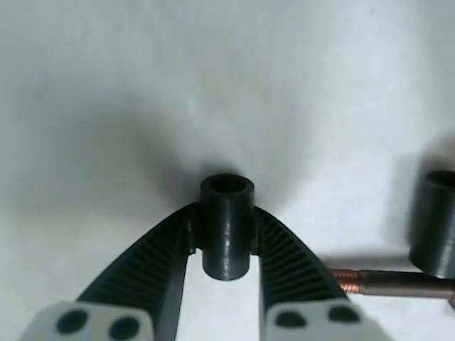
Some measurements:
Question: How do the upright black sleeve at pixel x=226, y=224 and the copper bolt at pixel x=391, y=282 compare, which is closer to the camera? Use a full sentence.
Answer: Between the upright black sleeve at pixel x=226, y=224 and the copper bolt at pixel x=391, y=282, the one that comes first in depth is the upright black sleeve.

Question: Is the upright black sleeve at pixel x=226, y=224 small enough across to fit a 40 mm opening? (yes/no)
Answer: Yes.

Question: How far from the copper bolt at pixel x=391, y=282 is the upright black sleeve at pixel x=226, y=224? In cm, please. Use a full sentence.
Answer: From the upright black sleeve at pixel x=226, y=224 to the copper bolt at pixel x=391, y=282 it is 9 cm.

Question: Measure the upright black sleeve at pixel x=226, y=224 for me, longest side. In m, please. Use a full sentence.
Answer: Tip to tip, the upright black sleeve at pixel x=226, y=224 measures about 0.04 m.

